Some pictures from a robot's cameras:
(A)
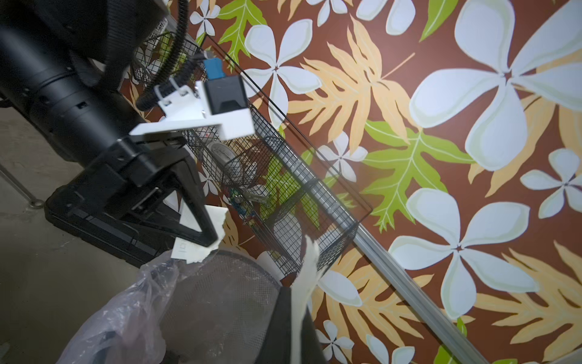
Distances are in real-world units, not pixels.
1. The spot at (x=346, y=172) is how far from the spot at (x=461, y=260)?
25.2 centimetres
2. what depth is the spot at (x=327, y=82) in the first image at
43.2 centimetres
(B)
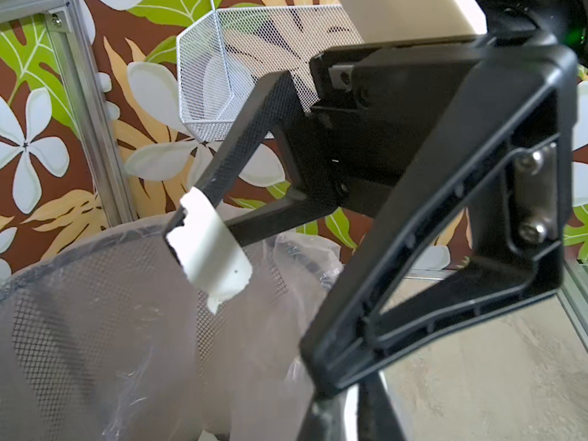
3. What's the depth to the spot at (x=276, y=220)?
16.6 centimetres
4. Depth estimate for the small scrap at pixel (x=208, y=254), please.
14.0 centimetres
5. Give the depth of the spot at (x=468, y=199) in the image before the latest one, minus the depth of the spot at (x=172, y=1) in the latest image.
-13.5 centimetres
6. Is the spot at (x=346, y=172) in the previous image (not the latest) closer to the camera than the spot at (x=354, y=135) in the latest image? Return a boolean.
false
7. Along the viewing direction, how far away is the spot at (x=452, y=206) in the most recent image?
8.0 centimetres
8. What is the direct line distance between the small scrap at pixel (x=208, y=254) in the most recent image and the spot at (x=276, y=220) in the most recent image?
3.6 centimetres
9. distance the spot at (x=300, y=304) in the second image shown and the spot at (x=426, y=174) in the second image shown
18.9 centimetres
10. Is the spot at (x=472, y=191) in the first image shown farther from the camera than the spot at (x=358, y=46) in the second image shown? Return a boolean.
true
